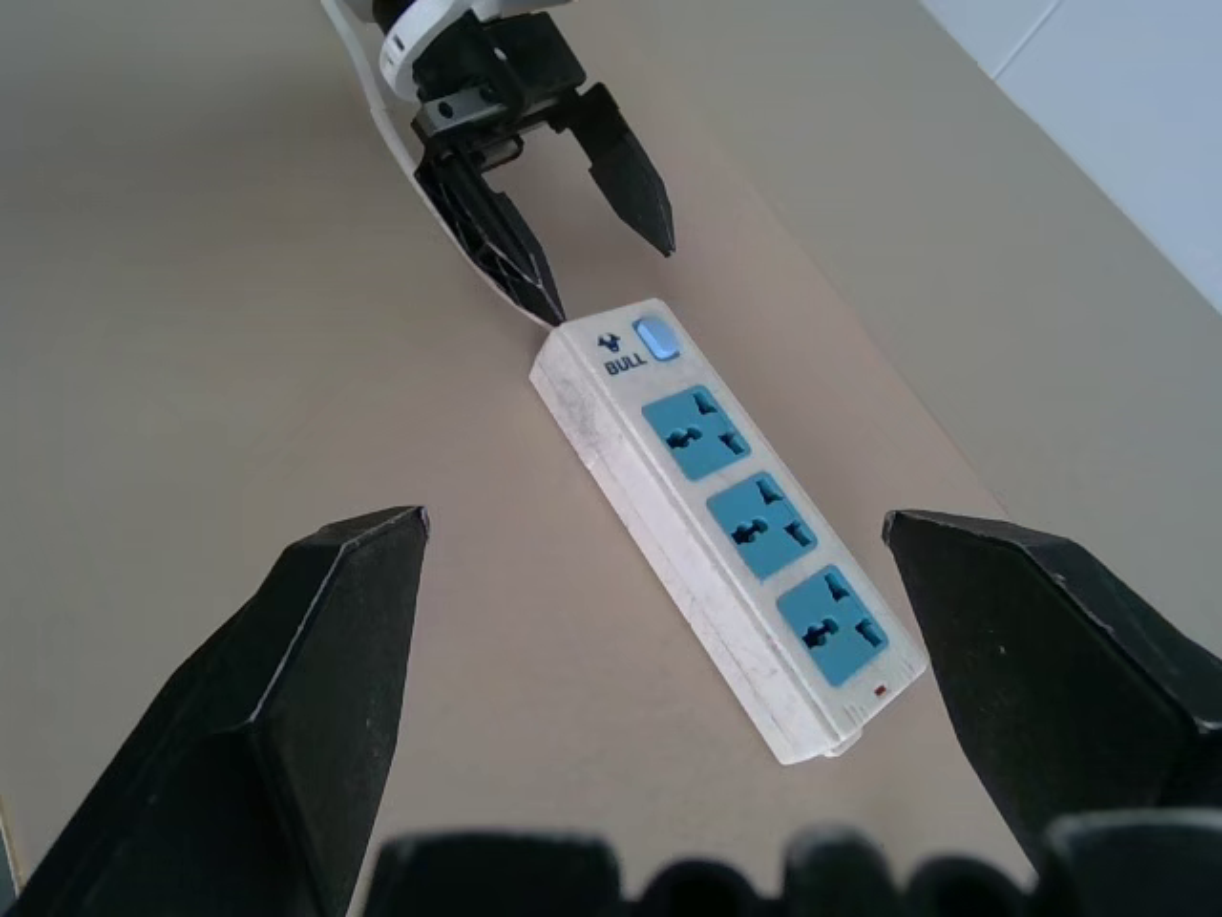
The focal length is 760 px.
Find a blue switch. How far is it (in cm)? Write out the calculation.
Position in the image: (655, 333)
Edge pixels: (645, 317), (673, 358)
Apparent span = √((673 − 645)² + (358 − 317)²) = 50 px
Real span ≈ 2.1 cm
Distance = focal length × real span ÷ apparent span = 760 × 2.1 ÷ 50 = 31.9 cm
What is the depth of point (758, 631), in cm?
26.4
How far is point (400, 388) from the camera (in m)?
0.290
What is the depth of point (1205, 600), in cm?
41.3
